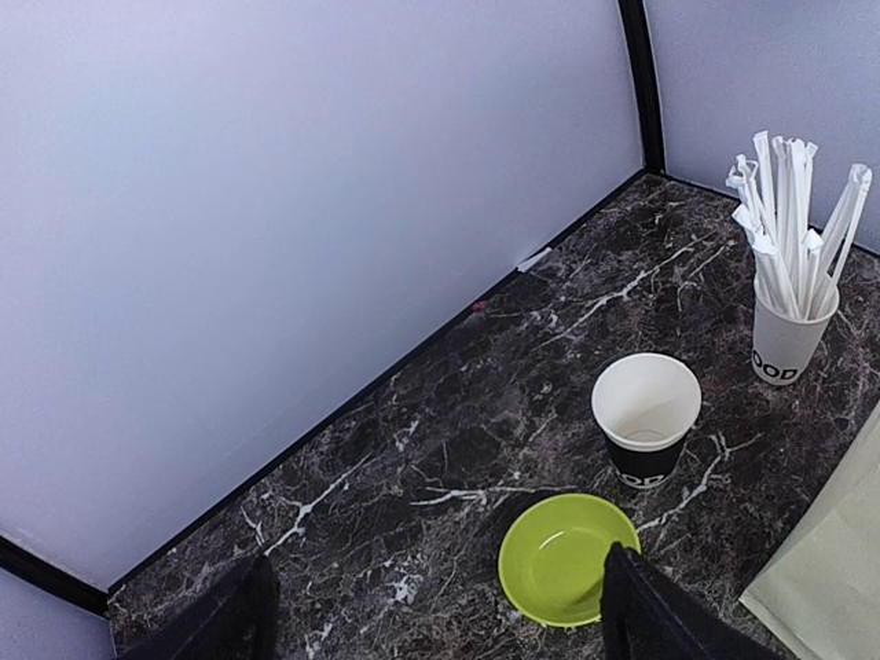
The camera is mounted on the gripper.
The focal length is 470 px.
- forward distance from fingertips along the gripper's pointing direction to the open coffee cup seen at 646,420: 9.9 inches.
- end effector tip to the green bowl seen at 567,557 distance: 12.9 inches.
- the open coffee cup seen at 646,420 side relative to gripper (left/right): Right.
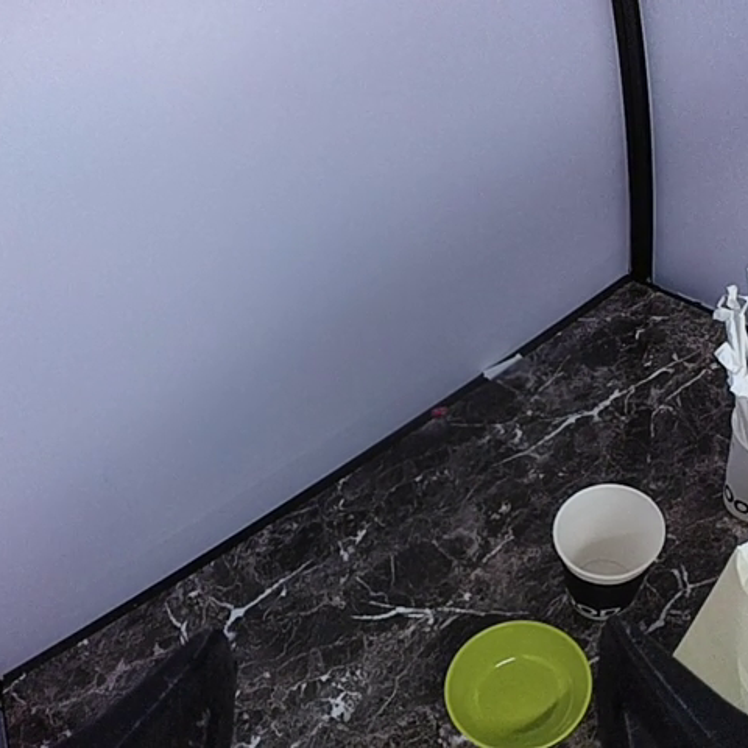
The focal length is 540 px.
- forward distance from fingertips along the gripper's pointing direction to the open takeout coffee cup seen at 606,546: 10.2 inches.
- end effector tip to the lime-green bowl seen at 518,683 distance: 14.6 inches.
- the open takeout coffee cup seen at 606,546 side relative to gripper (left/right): Right.
